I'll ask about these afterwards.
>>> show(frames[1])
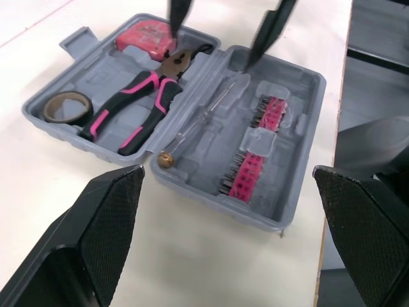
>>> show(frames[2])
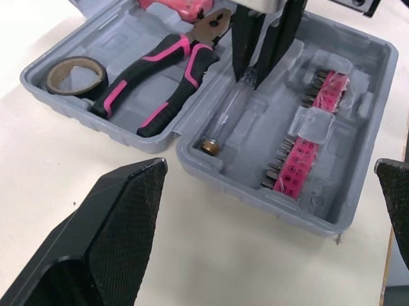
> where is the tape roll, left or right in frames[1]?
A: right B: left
B
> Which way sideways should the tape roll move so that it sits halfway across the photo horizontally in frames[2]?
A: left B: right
B
